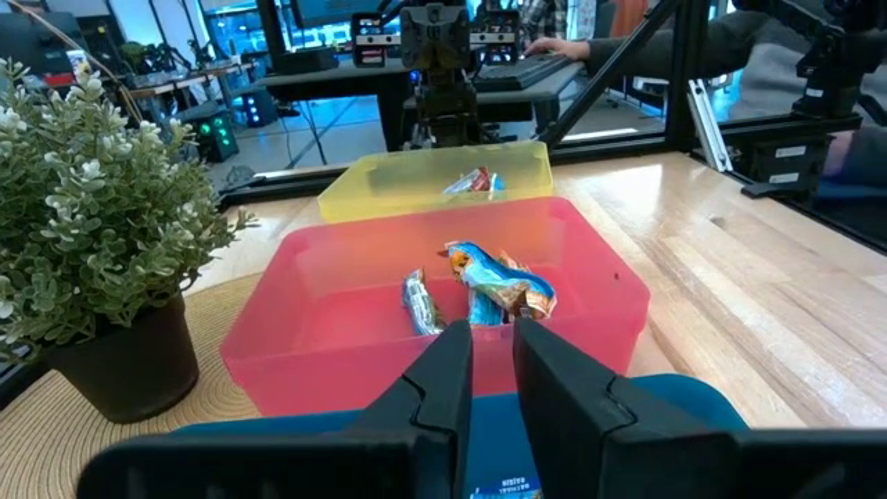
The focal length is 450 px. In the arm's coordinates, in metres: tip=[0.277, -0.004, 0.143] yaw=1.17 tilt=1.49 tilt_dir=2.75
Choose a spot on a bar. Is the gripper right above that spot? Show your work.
Bar: at (499, 283)
Spot straight below the gripper: below the image
Offset right in the image ≈ 0.016 m
Offset up in the image ≈ 0.183 m
Image right, in the arm's axes = (cos(yaw), sin(yaw)) = (cos(1.17), sin(1.17)) = (0.390, 0.921)
Image up, in the arm's axes = (-sin(yaw), cos(yaw)) = (-0.921, 0.390)
Move = offset right * image right + offset up * image up = 0.016 * (0.390, 0.921) + 0.183 * (-0.921, 0.390) = (-0.162, 0.086) m
New position = tip + move = (0.277, -0.004) + (-0.162, 0.086) = (0.115, 0.082) m
Distance to move = sqrt((-0.162)^2 + 0.086^2) = 0.183 m
Lined up (within 0.02 m)? 0.183 >= 0.02, so no
